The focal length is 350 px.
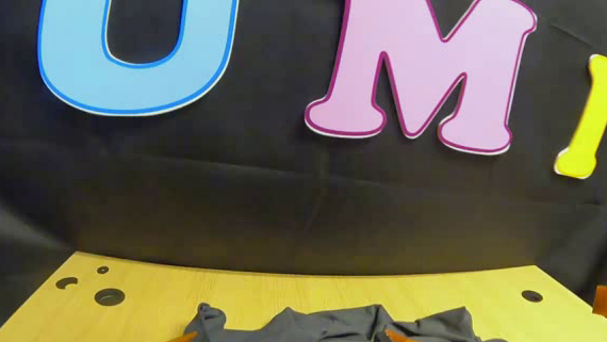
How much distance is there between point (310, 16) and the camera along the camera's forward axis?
41.6 cm

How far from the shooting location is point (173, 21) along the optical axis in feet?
1.28

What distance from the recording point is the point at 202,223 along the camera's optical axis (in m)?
0.54

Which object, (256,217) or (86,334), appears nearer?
(86,334)

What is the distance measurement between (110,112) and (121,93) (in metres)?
0.04

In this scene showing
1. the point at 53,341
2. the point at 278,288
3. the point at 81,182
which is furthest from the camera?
the point at 278,288

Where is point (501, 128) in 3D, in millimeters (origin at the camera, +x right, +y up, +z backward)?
(331, 85, -501)

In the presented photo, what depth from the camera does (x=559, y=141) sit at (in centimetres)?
52.4

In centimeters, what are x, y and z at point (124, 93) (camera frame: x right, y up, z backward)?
(-24.4, 12.4, -41.0)

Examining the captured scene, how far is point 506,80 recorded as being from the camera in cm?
46.8

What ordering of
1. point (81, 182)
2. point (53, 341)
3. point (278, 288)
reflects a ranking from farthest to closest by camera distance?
1. point (278, 288)
2. point (81, 182)
3. point (53, 341)

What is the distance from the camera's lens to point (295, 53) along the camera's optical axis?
43.3 cm

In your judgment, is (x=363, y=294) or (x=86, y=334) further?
(x=363, y=294)

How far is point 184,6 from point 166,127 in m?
0.19

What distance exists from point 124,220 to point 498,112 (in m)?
0.66

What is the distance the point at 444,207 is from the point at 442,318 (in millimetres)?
218

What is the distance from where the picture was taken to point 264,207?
53.4 cm

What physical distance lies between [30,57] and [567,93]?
90.7 cm

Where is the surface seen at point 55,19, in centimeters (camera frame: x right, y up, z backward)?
(-34.5, 25.0, -34.1)

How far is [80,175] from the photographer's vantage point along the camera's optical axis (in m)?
0.47

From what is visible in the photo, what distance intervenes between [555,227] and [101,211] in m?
0.94

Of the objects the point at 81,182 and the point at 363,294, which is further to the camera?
the point at 363,294

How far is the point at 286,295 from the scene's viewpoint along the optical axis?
1.804 feet
